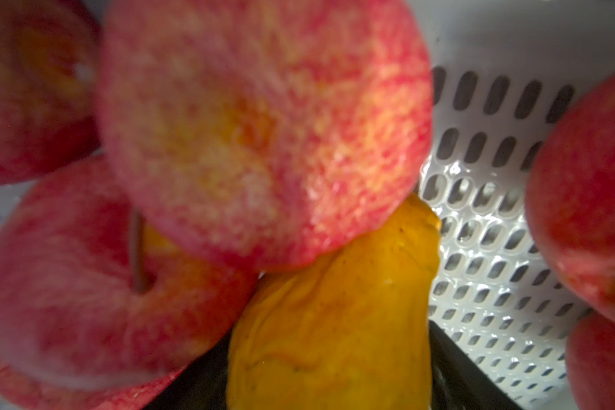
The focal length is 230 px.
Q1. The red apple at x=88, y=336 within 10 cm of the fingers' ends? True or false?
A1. True

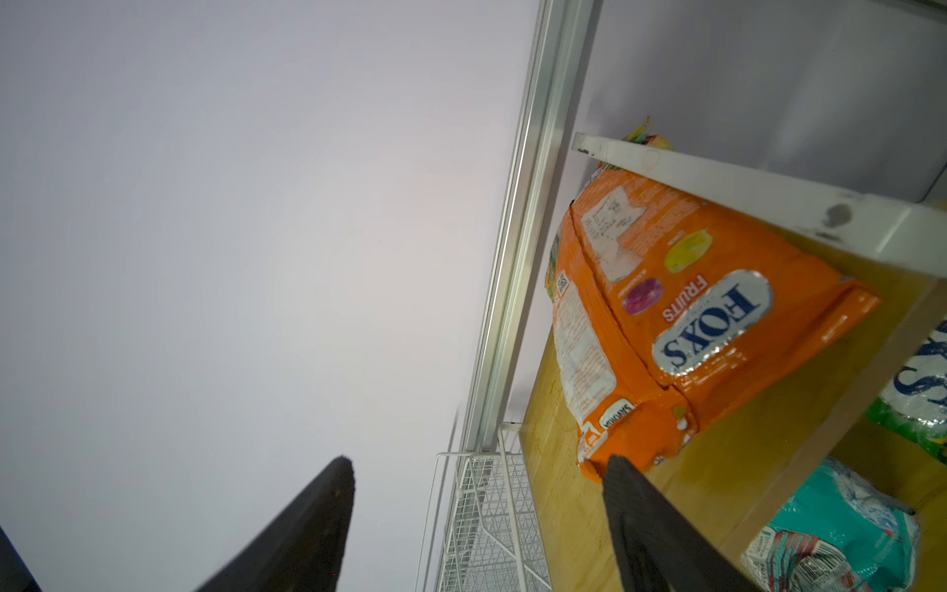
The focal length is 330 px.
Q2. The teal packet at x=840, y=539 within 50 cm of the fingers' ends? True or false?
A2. True

